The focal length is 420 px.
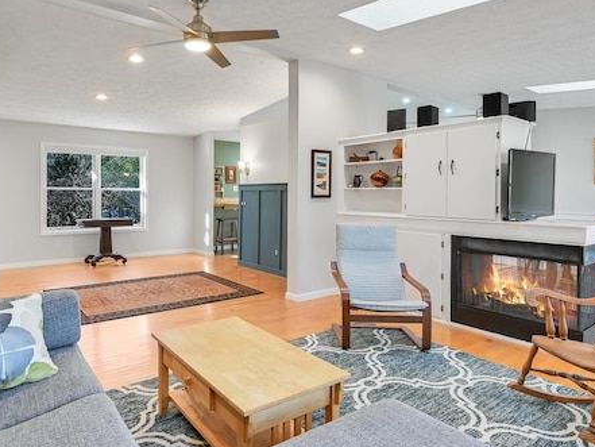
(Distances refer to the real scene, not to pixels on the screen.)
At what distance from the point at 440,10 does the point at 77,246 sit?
21.8 ft

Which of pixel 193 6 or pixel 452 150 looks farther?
pixel 452 150

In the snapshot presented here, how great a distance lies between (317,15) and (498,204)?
7.34 ft

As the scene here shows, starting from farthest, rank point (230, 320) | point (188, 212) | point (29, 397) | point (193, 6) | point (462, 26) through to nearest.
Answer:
point (188, 212), point (462, 26), point (193, 6), point (230, 320), point (29, 397)

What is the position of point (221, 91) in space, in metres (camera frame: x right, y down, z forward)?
(-1.03, -1.78, 5.56)

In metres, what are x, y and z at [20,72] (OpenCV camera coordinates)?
(-3.06, -1.67, 4.30)

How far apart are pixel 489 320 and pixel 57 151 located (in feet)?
22.7

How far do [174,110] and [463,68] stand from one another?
396 cm

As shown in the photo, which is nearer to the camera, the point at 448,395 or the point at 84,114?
the point at 448,395

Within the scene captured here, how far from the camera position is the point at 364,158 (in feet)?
17.0

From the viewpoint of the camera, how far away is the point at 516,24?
3789 millimetres

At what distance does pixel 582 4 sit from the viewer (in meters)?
3.43

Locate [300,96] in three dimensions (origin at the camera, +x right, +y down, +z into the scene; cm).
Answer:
(1, -142, 471)

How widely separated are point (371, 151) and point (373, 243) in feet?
5.23

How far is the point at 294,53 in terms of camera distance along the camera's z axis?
14.7 ft

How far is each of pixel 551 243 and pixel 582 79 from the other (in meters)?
3.01

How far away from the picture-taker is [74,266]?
6.74 m

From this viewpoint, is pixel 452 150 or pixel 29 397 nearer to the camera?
pixel 29 397

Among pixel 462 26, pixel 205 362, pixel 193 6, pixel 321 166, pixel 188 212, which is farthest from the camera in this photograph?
pixel 188 212

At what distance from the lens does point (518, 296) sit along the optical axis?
3.89 meters

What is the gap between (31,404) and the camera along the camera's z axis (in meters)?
1.53

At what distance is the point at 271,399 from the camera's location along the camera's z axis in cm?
171

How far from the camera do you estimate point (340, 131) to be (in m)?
5.21
